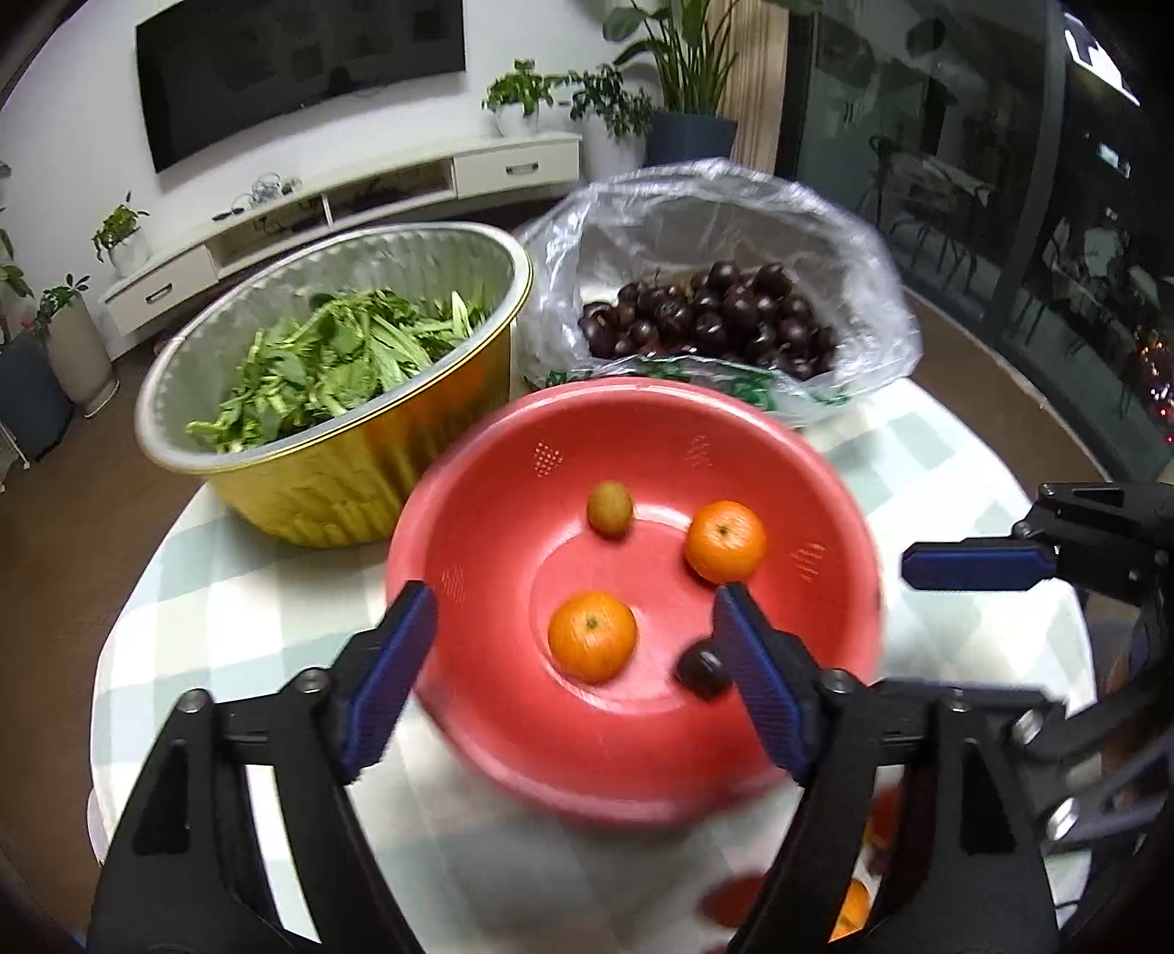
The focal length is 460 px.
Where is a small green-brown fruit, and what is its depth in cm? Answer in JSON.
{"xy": [610, 508], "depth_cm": 22.0}
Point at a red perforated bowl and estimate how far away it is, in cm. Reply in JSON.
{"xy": [478, 514], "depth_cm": 19.9}
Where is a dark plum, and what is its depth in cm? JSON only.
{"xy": [703, 668], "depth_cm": 16.7}
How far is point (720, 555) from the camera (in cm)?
19.3
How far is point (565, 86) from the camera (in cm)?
143.3
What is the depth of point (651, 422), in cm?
22.5
